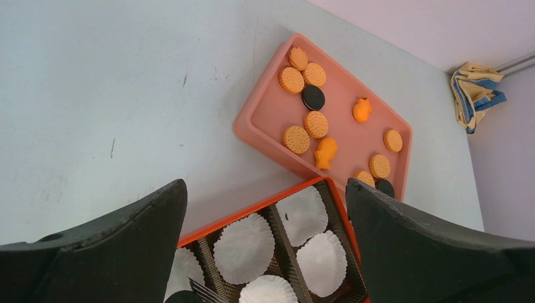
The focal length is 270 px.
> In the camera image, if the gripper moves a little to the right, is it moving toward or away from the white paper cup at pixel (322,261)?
toward
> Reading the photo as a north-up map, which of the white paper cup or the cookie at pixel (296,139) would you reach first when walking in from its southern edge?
the white paper cup
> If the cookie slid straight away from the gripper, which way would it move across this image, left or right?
right
